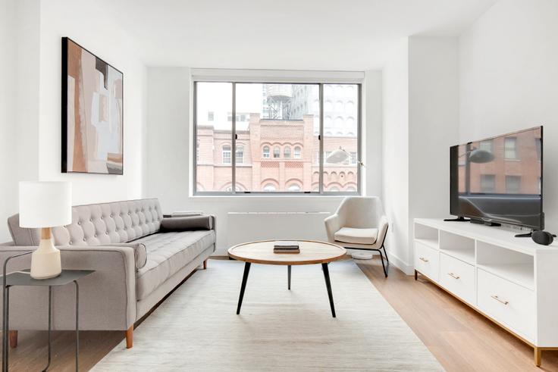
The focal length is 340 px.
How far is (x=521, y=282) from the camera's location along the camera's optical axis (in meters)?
2.04

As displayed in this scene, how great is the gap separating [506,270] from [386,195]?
2.39 m

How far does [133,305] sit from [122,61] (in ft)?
9.67

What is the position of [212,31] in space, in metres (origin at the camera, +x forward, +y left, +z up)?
(3.66, 0.72, 1.67)

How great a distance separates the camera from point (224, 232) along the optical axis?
481 cm

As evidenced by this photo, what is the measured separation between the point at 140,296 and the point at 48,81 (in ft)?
5.83

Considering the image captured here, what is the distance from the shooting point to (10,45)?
7.98ft

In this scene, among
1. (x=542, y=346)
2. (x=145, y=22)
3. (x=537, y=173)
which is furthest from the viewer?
(x=145, y=22)

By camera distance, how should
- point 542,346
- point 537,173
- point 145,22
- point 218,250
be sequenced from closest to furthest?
point 542,346, point 537,173, point 145,22, point 218,250

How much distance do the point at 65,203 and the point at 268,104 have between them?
3.67m

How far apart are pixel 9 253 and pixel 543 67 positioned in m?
3.80

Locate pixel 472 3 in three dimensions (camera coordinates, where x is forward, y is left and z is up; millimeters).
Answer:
(3094, -1765, 1665)

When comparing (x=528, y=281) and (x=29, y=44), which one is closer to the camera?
(x=528, y=281)

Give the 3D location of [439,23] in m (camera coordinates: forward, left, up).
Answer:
(3.47, -1.64, 1.66)

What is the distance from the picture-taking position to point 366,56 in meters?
4.36

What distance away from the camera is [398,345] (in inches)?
82.1

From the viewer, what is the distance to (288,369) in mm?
1817

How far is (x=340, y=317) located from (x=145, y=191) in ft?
10.8

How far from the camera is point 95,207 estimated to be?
9.43 feet

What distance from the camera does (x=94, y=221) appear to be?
2.80 m

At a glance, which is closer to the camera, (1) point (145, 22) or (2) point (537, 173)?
(2) point (537, 173)

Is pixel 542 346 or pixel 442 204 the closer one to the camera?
pixel 542 346

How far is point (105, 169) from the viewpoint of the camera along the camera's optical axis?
3350mm
